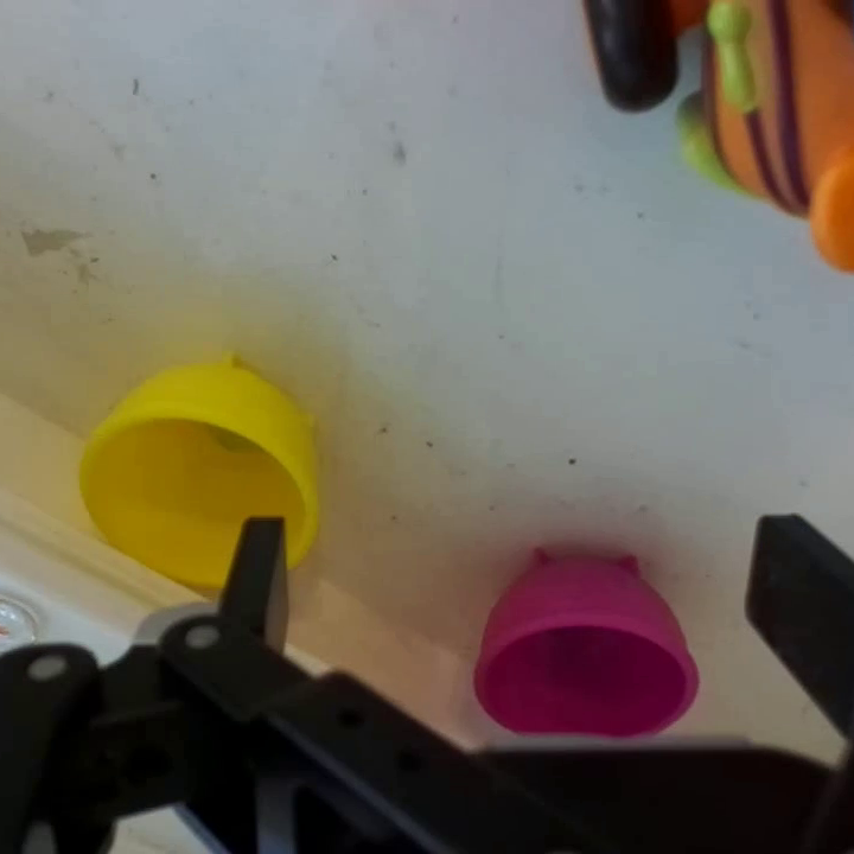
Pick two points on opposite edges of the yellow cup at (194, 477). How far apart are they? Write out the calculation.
Actual size ≈ 5.9 cm
Endpoints: (84, 500), (314, 454)
Apparent size = √((314 - 84)² + (500 - 454)²) = 235 px
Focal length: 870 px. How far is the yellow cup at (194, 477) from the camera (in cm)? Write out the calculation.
Depth = focal length · actual size / apparent size = 870 · 5.9 / 235 = 21.8 cm
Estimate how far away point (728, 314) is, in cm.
20.0
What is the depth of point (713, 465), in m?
0.227
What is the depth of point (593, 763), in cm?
9.4
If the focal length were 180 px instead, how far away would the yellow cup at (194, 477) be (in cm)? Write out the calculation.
Depth = focal length · actual size / apparent size = 180 · 5.9 / 235 = 4.5 cm
